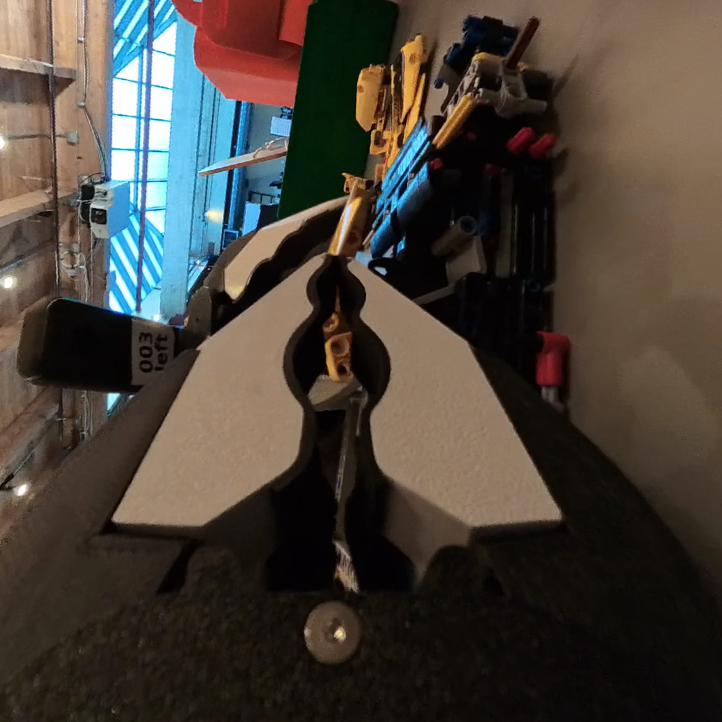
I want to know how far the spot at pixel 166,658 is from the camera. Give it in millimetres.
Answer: 51 mm or so.
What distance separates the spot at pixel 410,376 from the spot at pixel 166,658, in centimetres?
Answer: They're about 5.7 cm apart.
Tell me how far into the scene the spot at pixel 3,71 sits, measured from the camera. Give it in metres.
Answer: Close to 3.790 m.
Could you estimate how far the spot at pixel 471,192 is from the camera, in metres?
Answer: About 0.166 m.
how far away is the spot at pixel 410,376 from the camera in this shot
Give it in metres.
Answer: It's roughly 0.090 m from the lens.
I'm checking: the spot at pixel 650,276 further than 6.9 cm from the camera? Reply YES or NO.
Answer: YES.
